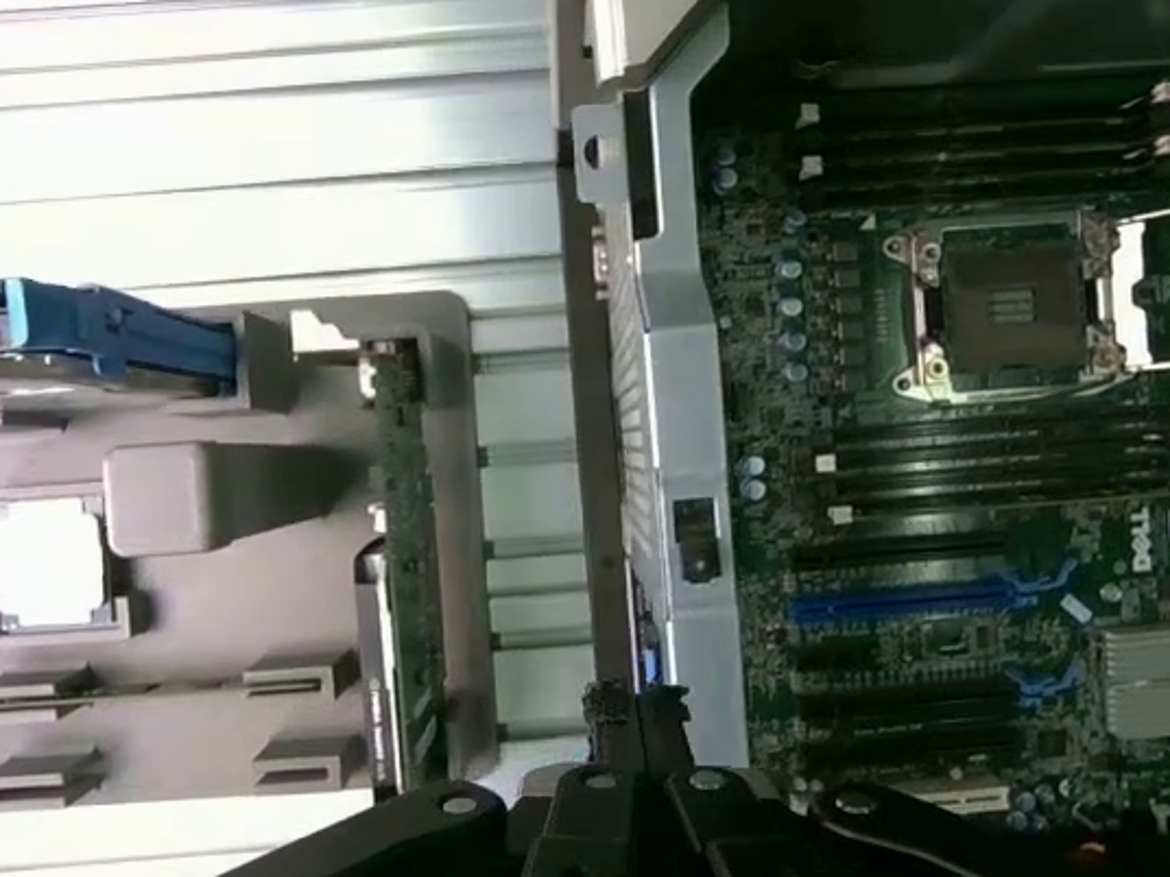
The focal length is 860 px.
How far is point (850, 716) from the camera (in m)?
0.354
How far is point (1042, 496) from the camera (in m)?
0.351
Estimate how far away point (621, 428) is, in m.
0.321
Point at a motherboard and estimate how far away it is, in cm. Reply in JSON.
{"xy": [1000, 299], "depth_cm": 34.9}
